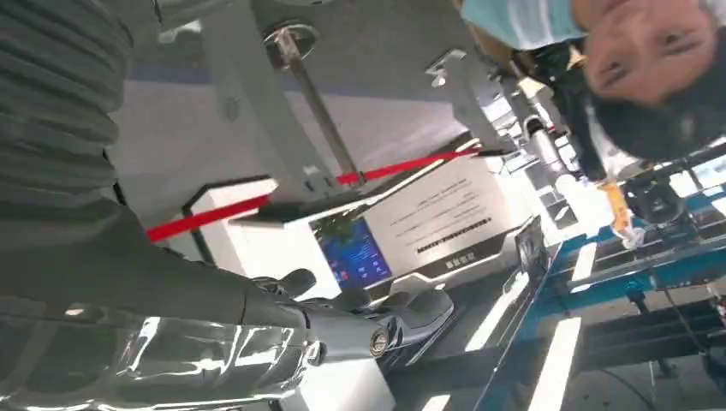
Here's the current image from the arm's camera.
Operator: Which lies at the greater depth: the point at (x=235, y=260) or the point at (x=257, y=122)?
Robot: The point at (x=235, y=260).
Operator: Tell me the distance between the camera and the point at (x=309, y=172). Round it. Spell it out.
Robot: One hundred thirty-two centimetres.
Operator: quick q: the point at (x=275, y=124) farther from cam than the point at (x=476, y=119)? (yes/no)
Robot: No.
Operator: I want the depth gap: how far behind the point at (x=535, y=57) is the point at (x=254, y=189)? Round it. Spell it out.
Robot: One hundred ninety centimetres.
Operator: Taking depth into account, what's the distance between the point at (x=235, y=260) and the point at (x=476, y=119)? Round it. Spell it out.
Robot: Two hundred thirty-eight centimetres.
